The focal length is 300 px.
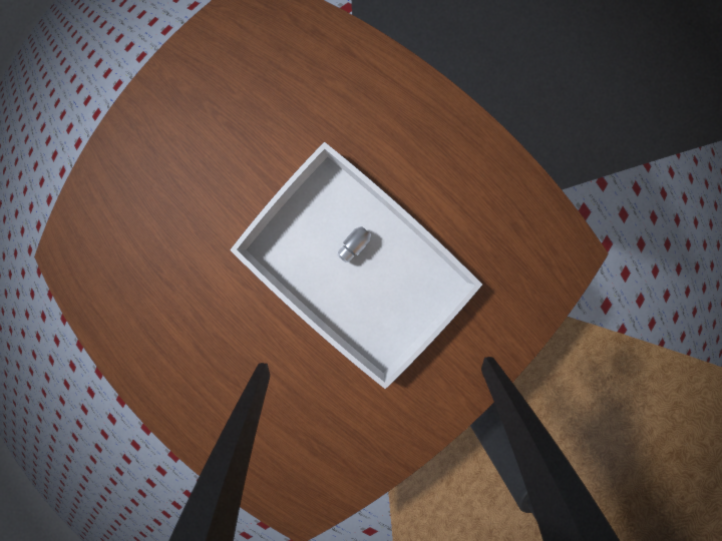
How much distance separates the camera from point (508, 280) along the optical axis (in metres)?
0.338

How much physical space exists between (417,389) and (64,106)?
2.487m

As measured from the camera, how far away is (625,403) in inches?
13.83

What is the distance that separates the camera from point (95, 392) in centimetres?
116.7

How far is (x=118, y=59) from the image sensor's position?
1068 millimetres

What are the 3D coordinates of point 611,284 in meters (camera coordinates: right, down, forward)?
(1.195, 0.065, 1.096)

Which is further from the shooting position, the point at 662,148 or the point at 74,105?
the point at 74,105

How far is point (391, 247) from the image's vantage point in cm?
33.5

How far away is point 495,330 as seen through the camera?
0.341 m

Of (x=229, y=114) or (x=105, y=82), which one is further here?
(x=105, y=82)

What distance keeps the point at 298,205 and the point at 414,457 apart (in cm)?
35.8

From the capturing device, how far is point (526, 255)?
33.6 cm

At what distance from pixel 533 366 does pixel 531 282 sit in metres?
0.462

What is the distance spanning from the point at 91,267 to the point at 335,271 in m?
0.399

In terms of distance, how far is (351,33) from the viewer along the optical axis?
32.4cm

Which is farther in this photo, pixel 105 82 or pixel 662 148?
pixel 105 82

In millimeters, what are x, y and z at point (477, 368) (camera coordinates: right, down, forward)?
(146, 122, 344)

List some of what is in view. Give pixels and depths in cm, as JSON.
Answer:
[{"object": "plug", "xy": [354, 243], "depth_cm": 31.4}, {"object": "tray", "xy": [364, 291], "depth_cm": 33.8}]
